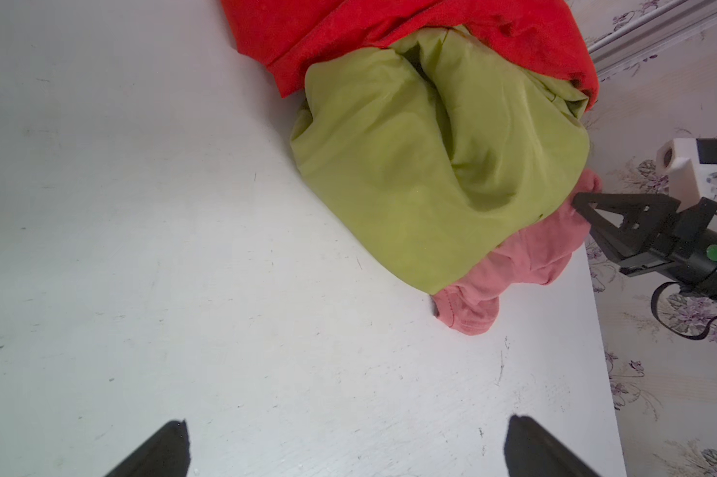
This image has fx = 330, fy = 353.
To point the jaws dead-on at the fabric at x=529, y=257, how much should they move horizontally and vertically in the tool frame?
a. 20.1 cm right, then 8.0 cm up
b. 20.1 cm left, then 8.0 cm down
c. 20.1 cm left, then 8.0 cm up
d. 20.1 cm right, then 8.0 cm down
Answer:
d
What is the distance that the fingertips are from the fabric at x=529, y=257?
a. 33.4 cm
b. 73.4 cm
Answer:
a
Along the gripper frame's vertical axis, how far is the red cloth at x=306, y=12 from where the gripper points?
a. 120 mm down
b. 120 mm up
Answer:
b
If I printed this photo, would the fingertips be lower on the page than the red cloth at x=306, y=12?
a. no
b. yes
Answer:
b
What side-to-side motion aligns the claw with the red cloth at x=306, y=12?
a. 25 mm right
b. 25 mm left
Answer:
b
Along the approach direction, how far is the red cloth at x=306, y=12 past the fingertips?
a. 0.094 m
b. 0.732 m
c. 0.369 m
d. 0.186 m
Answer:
d
